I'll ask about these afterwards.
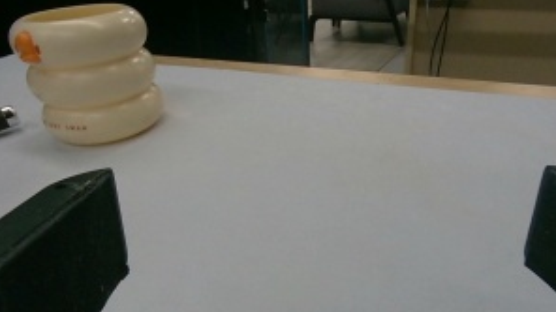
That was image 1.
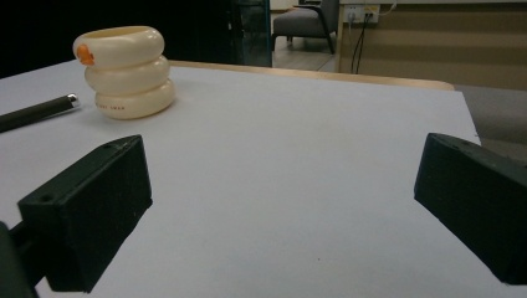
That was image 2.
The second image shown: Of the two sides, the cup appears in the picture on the left.
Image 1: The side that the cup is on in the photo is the left.
